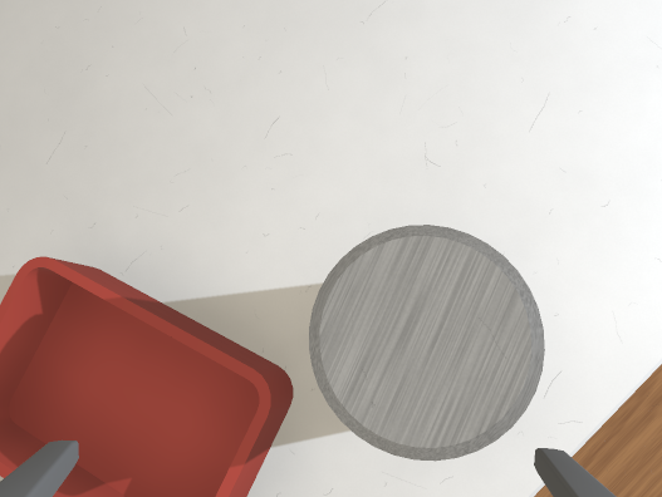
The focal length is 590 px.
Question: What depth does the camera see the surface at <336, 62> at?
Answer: ~12 in

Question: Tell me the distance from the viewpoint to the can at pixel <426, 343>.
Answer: ~6 in

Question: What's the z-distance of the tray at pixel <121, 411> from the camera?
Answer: ~12 in

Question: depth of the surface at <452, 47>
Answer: ~12 in

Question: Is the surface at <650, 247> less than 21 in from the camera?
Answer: yes

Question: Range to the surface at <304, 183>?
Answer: ~12 in

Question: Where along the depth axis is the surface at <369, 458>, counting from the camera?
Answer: ~11 in

